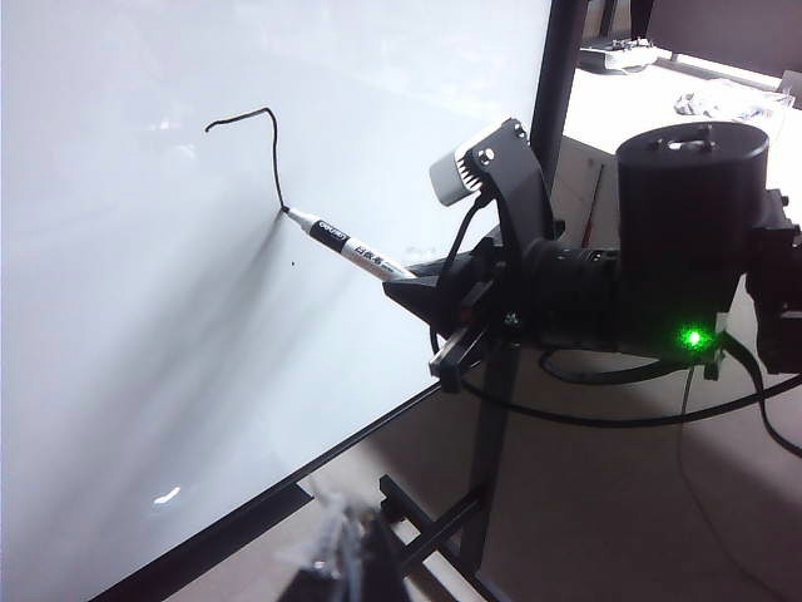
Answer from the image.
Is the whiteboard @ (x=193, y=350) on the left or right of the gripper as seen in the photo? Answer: left
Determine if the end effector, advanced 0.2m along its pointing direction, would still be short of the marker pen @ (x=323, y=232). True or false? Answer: true
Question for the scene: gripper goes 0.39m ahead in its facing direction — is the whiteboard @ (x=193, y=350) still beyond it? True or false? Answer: false
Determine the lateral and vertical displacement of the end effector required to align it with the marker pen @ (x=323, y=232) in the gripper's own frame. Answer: left by 0.056m, then down by 0.073m
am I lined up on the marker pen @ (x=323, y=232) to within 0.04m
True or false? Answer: false
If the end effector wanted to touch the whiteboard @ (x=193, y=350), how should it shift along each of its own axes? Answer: left by 0.154m, then down by 0.156m, then forward by 0.285m
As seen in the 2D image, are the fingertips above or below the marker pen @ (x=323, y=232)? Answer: below
